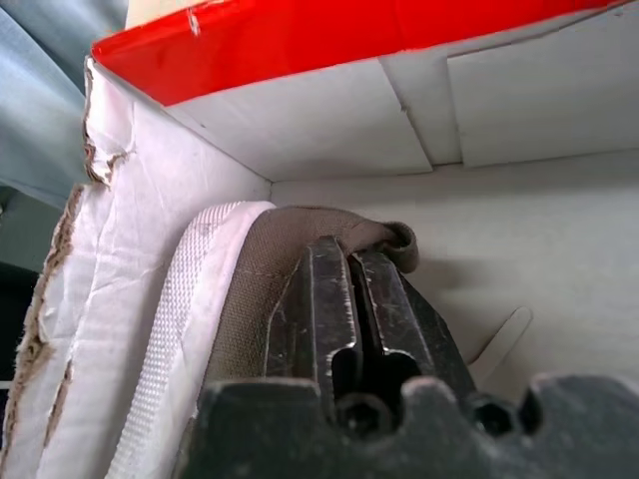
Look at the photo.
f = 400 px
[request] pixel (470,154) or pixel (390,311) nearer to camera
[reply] It looks like pixel (390,311) is nearer.
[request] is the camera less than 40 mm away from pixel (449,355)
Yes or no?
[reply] No.
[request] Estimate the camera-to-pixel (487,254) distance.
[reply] It's 110 mm away.
